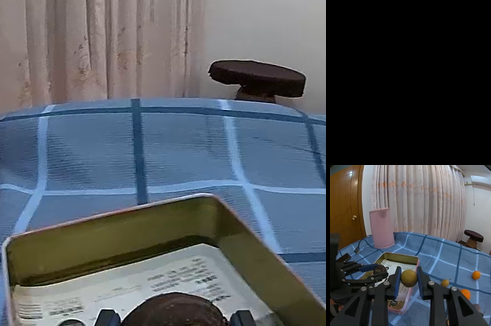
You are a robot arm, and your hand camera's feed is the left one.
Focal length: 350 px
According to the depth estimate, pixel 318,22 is 87.0 in from the camera.
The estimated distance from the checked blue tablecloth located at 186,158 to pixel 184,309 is 10.6 in.
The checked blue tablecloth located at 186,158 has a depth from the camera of 14.6 in.
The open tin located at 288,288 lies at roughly 6.9 in from the camera.
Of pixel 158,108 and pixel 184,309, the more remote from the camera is pixel 158,108.
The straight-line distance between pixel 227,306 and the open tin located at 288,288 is 1.9 in.
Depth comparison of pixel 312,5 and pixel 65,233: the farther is pixel 312,5.
